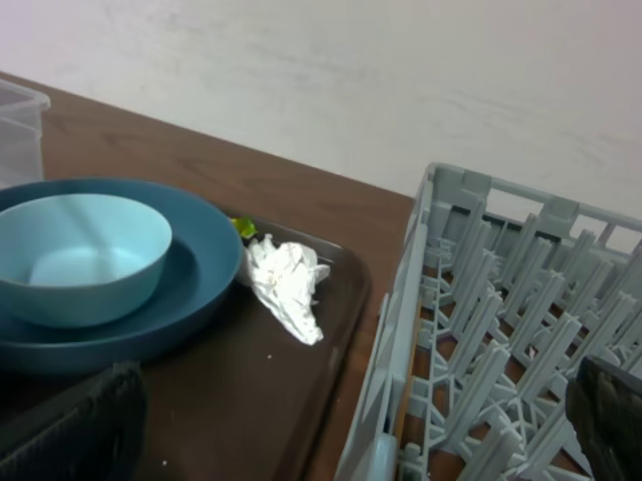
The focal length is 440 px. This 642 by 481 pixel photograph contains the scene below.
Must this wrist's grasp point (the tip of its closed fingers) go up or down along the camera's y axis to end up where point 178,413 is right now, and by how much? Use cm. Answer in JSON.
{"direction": "down", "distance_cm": 7.0}

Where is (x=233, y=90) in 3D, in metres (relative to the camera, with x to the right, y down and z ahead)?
(-0.123, -0.214, 0.623)

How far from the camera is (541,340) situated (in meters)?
0.358

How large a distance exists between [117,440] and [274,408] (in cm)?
20.4

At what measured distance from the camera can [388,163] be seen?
0.603 m

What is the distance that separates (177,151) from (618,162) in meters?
0.569

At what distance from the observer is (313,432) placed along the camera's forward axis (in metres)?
0.271

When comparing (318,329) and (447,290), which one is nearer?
(318,329)

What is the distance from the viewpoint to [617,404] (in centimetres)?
7.5

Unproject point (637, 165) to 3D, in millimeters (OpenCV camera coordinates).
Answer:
(392, -94, 507)

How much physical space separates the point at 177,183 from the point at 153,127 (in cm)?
17.8

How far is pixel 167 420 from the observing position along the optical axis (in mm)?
261

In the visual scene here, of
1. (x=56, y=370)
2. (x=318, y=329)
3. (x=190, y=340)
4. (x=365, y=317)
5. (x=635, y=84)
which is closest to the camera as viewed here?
(x=56, y=370)

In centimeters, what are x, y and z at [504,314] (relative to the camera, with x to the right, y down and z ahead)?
(17.3, 7.0, 39.6)

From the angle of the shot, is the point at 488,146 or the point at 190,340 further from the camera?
the point at 488,146

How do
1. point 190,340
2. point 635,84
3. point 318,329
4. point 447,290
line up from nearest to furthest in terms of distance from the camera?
point 190,340, point 318,329, point 447,290, point 635,84

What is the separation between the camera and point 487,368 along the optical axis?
238 mm

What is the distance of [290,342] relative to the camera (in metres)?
0.331

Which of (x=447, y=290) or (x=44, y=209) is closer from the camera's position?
(x=44, y=209)

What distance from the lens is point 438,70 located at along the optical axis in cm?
53.0

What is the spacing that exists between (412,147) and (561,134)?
18.6cm

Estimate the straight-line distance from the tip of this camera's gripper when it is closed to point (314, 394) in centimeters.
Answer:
21.2

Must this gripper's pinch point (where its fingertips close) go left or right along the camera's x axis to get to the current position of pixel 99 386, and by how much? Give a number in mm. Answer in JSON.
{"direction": "left", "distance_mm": 48}

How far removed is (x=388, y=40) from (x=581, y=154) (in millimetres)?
281

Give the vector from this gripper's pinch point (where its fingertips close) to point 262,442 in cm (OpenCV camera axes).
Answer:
(-4.0, 8.6, 16.5)

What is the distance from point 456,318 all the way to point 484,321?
0.256ft

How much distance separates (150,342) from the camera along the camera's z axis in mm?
262
